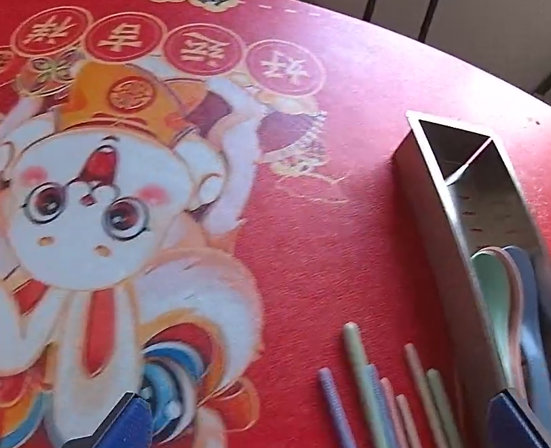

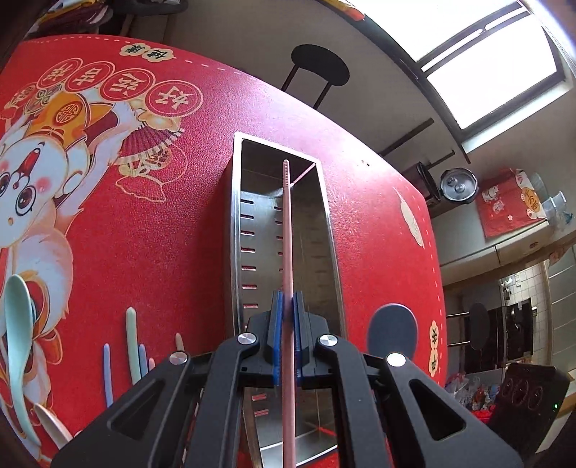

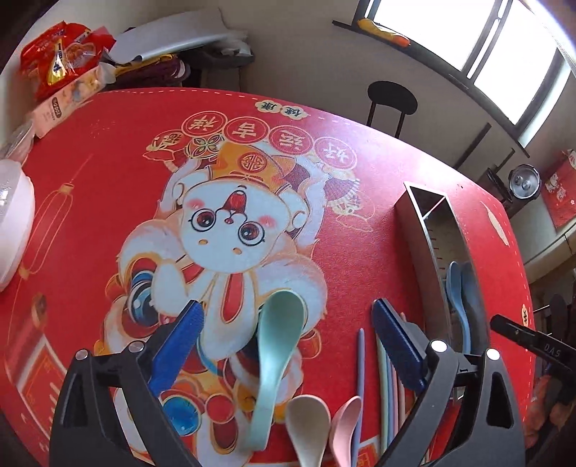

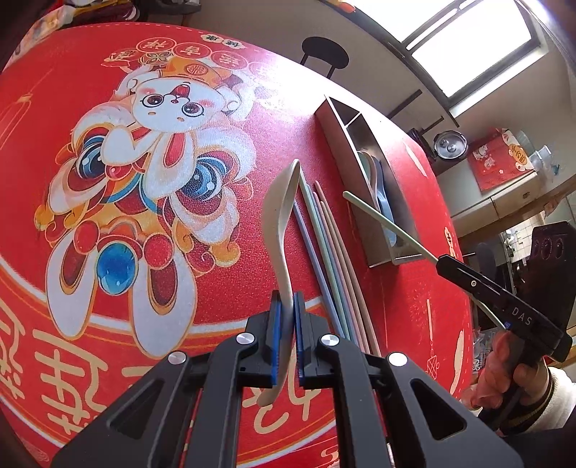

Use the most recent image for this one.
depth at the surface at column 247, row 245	19.0cm
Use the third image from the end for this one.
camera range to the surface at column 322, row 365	7.1cm
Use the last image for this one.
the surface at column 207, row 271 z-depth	16.5cm
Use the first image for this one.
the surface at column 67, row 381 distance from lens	18.1cm
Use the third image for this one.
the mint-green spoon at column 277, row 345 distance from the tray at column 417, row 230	21.0cm
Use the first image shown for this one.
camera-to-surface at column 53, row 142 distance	25.2cm
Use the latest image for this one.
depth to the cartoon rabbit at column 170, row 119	19.2cm
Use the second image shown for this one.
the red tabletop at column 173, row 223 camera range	16.3cm
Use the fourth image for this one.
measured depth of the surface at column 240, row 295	17.1cm
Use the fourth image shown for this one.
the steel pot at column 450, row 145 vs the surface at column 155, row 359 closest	The surface at column 155, row 359
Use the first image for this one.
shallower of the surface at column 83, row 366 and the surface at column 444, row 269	The surface at column 83, row 366
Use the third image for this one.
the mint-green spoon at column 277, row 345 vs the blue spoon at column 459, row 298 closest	The mint-green spoon
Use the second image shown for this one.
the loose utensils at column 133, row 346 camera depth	11.1cm
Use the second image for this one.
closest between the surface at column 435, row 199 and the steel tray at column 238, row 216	The steel tray at column 238, row 216
